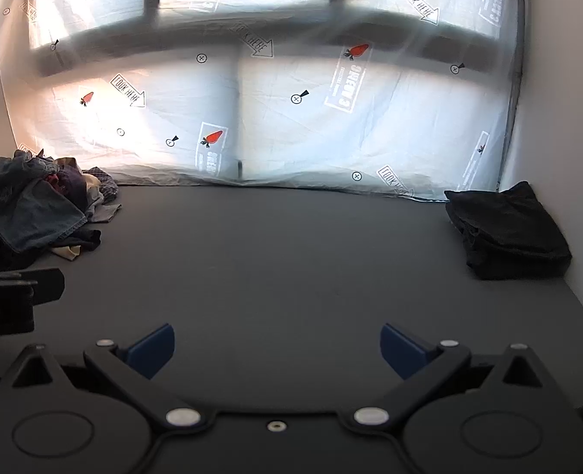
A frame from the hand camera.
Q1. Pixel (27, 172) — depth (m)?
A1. About 0.619 m.

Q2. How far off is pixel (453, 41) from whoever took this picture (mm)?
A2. About 701 mm.

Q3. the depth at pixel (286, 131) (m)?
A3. About 0.890 m.

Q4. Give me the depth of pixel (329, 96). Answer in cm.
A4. About 82.7 cm.

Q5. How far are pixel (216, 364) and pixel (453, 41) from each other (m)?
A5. About 0.977 m.

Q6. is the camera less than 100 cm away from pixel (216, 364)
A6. Yes.

